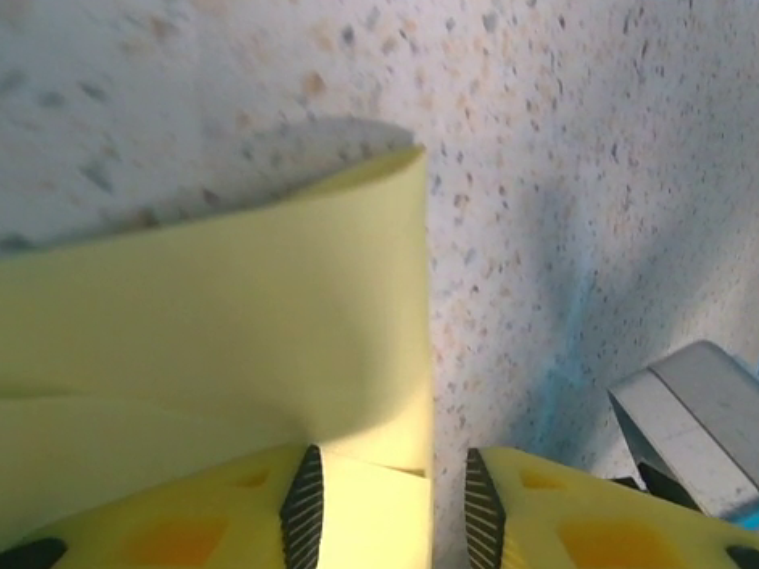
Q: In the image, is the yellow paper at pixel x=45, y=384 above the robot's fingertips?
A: Yes.
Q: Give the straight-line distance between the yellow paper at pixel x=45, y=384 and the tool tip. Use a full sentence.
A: The separation between the fingertips and the yellow paper at pixel x=45, y=384 measures 2.0 in.
